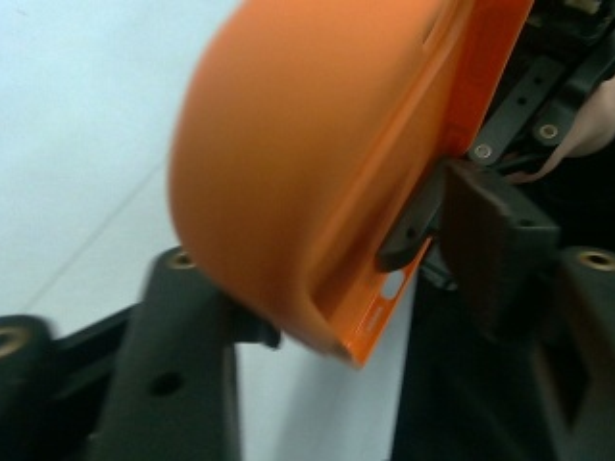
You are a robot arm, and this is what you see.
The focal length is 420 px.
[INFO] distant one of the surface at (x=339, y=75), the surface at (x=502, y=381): the surface at (x=502, y=381)
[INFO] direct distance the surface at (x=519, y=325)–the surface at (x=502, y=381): 24cm
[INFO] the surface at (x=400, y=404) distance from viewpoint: 26cm
